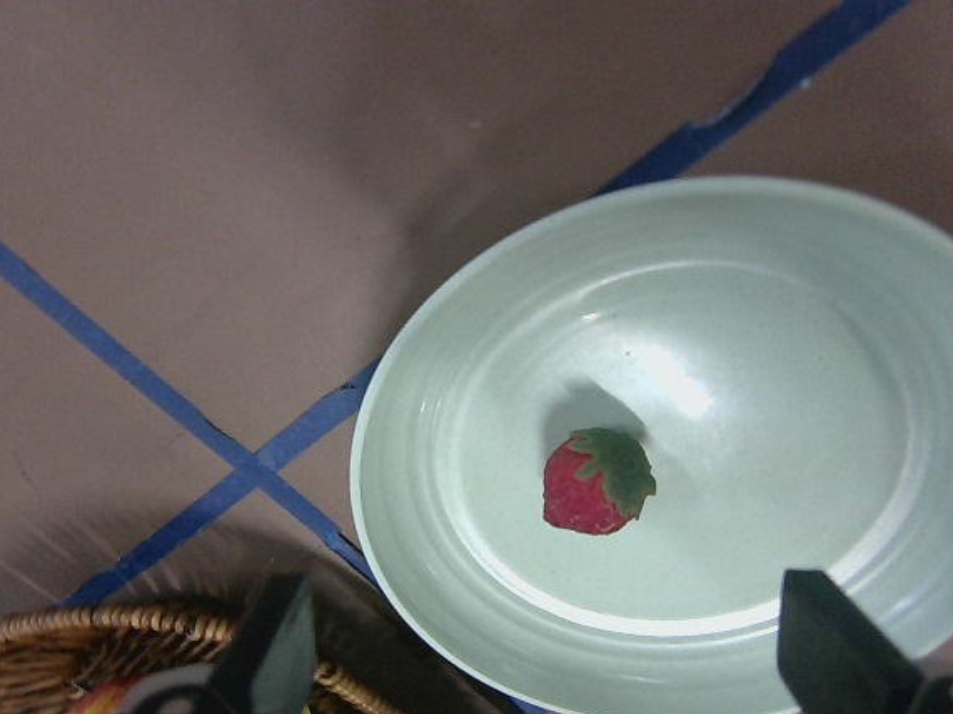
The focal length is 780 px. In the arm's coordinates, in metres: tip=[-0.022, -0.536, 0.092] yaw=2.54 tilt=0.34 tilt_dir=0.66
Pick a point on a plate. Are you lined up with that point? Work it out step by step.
Plate: pixel (798, 346)
Where the gripper would land: (559, 389)
Gap right in the image ≈ 0.066 m
Gap up in the image ≈ 0.016 m
Image right, in the arm's axes = (cos(yaw), sin(yaw)) = (cos(2.54), sin(2.54)) = (-0.824, 0.566)
Image up, in the arm's axes = (-sin(yaw), cos(yaw)) = (-0.566, -0.824)
Move = gap right · image right + gap up · image up = 0.066 · (-0.824, 0.566) + 0.016 · (-0.566, -0.824) = (-0.063, 0.024) m
New position = tip + move = (-0.022, -0.536) + (-0.063, 0.024) = (-0.085, -0.512) m
Distance to move = √((-0.063)² + 0.024²) = 0.067 m
Lined up (within 0.02 m)? 0.067 ≥ 0.02, so no
